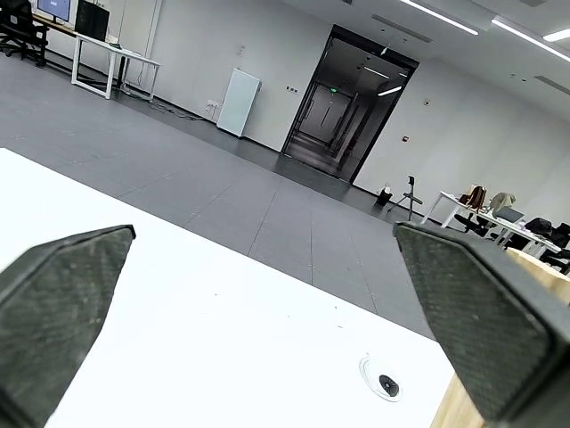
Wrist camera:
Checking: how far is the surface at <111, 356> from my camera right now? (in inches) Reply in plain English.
Measured from the camera, the surface at <111, 356> is 9.8 in away.
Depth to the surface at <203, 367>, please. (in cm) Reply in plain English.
The range from the camera to the surface at <203, 367> is 27.4 cm.
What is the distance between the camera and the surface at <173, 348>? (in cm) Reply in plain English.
The range from the camera to the surface at <173, 348> is 28.0 cm.
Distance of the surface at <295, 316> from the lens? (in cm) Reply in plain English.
The distance from the camera to the surface at <295, 316> is 40.2 cm.
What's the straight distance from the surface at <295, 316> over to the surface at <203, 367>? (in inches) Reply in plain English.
A string stretched from the surface at <295, 316> to the surface at <203, 367> would measure 6.4 in.
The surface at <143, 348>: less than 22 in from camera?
yes
